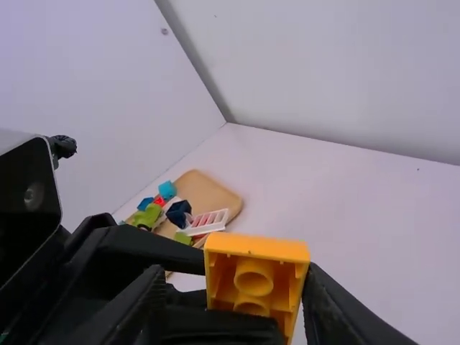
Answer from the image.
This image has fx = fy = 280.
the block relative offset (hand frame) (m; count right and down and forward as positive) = +0.008, -0.008, -0.004
